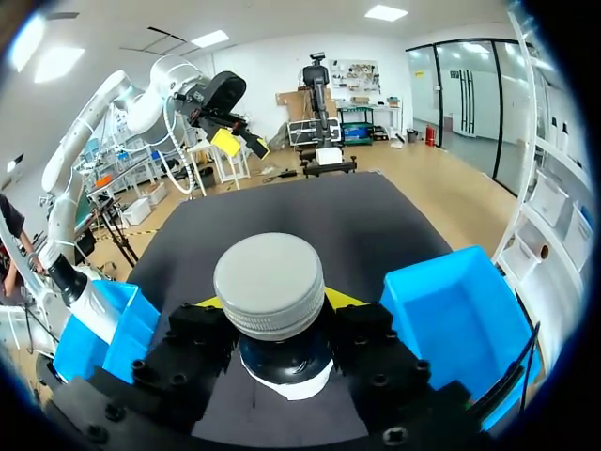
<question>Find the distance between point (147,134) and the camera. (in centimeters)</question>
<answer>33.6</answer>
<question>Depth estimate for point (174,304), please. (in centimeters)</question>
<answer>27.3</answer>
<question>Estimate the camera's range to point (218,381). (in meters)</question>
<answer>0.170</answer>
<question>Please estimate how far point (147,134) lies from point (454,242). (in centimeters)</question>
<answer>190.0</answer>
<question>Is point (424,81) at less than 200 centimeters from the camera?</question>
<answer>no</answer>
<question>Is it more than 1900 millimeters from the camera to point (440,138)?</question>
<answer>yes</answer>
